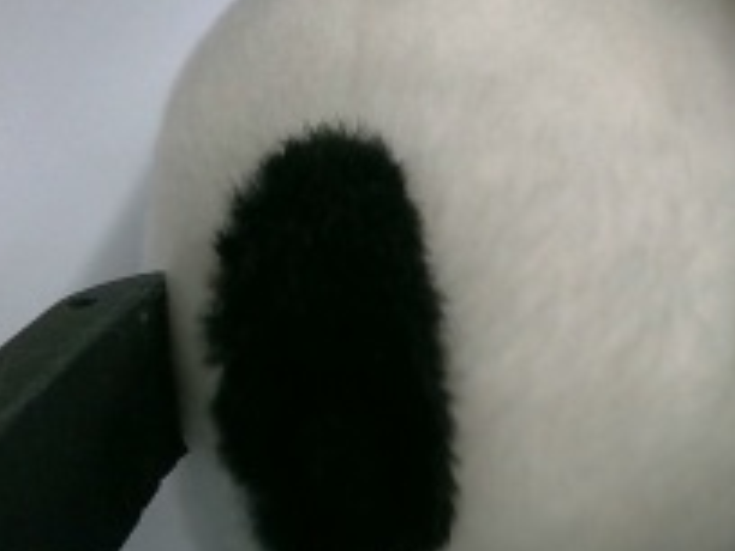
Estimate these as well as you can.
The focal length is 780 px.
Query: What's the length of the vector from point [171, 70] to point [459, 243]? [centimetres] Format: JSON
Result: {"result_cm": 16.2}
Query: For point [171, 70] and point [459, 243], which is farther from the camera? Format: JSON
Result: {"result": "point [171, 70]"}
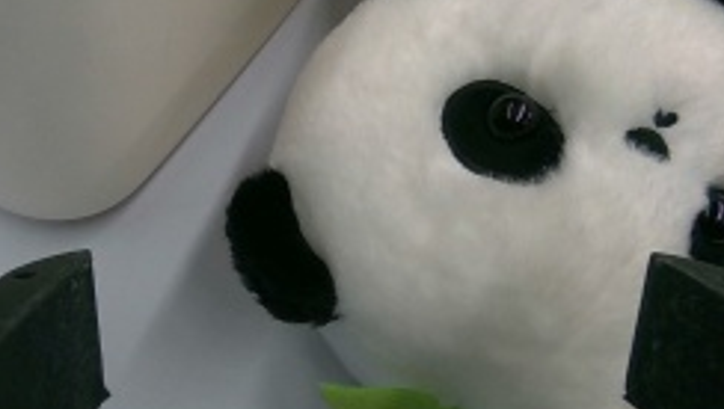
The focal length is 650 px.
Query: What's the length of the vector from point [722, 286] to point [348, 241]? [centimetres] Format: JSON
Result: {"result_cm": 7.5}
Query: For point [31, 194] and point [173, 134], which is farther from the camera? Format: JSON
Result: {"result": "point [173, 134]"}
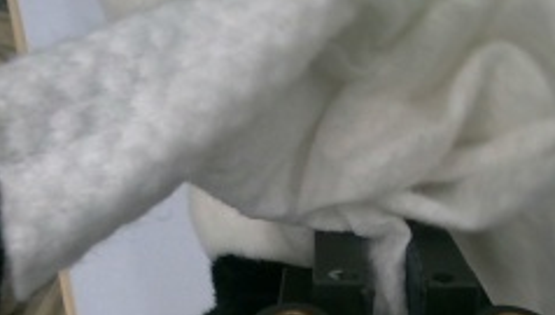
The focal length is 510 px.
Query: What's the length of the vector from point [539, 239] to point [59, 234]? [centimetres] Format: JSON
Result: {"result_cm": 9.5}
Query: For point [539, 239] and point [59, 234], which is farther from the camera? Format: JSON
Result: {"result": "point [539, 239]"}
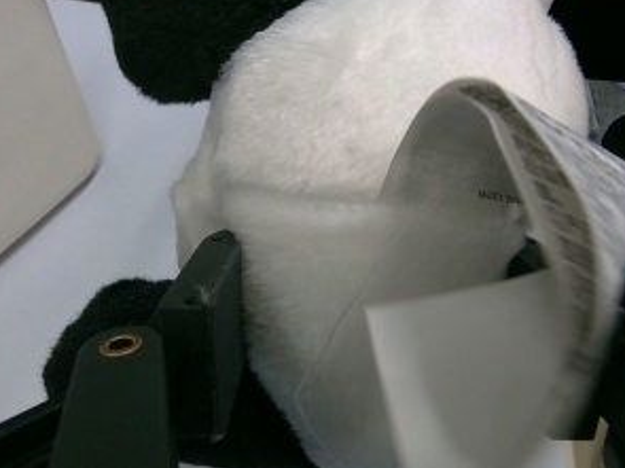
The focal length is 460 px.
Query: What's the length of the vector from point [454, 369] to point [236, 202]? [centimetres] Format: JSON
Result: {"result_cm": 6.4}
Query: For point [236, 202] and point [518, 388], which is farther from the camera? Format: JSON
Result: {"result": "point [236, 202]"}
